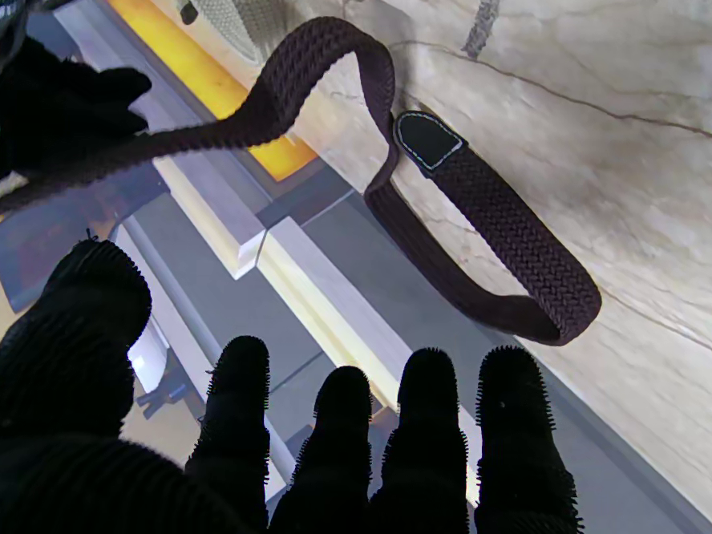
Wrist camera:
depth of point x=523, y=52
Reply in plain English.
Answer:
Depth: 7.0 in.
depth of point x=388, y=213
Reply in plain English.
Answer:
Depth: 16.1 in.
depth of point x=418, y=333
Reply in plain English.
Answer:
Depth: 17.4 in.
